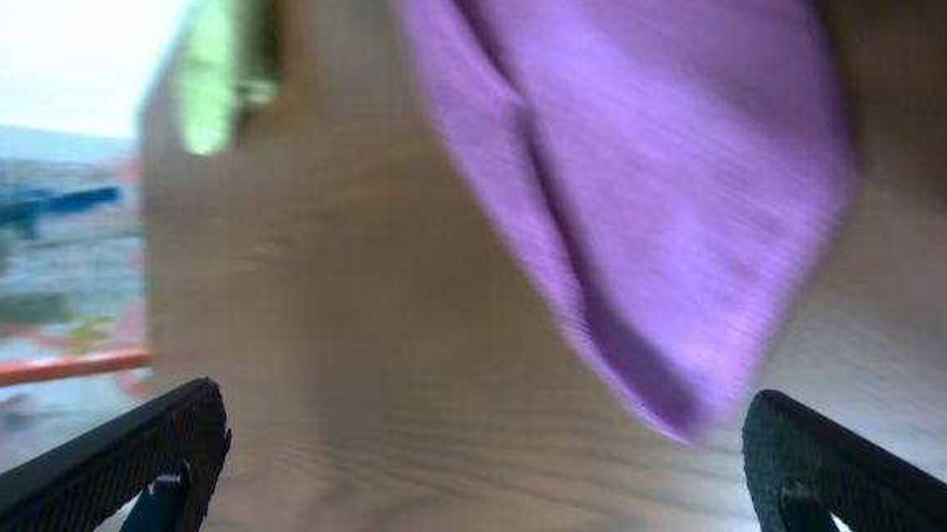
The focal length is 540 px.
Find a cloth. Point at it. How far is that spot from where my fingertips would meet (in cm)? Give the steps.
Where the fingertips would meet: at (479, 429), depth ≈ 9.5 cm
Cloth: at (623, 60), depth ≈ 19.8 cm
Ahead = object depth − fingertip depth = 19.8 − 9.5 = 10.3 cm
Right of the fingertips ≈ 5.3 cm
Down from the fingertips ≈ -9.9 cm
Straight-line distance = √(ahead² + right² + down²) = √(10.3² + 5.3² + (-9.9)²) = 15.2 cm
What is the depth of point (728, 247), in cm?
17.0
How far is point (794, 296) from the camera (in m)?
0.165
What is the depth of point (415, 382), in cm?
30.7
